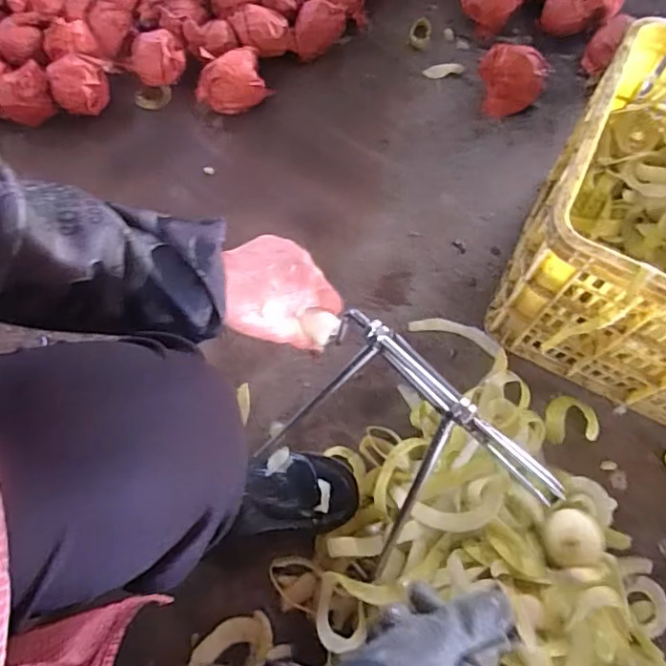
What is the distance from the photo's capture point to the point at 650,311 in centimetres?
54.8

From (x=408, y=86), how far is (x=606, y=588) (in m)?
0.815

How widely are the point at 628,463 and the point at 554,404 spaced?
0.116 metres

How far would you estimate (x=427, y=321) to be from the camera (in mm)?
793

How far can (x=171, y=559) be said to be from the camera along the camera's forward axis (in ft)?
1.073

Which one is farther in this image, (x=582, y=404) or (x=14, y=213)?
(x=582, y=404)

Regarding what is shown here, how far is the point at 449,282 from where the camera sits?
827mm

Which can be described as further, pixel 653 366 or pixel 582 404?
pixel 582 404

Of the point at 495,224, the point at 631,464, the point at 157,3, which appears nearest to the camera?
the point at 631,464

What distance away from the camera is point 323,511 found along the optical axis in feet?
2.089

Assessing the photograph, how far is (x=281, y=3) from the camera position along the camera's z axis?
93.1cm

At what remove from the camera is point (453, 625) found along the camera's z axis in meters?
0.381

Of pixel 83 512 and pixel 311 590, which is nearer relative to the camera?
pixel 83 512

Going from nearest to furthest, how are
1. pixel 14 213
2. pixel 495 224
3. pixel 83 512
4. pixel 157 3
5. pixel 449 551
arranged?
pixel 83 512, pixel 14 213, pixel 449 551, pixel 495 224, pixel 157 3

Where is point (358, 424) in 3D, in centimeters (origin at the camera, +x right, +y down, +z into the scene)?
(3.5, 12.0, 74.4)

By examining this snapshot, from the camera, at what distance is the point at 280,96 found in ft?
3.129

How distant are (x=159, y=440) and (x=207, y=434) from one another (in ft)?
0.076

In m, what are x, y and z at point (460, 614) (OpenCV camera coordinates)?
(0.088, 0.192, 0.386)

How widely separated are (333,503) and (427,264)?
394 millimetres

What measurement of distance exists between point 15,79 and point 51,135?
99mm

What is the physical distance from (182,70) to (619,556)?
0.981 m

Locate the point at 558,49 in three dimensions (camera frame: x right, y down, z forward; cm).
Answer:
(42.1, -53.0, 96.6)

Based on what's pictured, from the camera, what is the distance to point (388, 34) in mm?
951
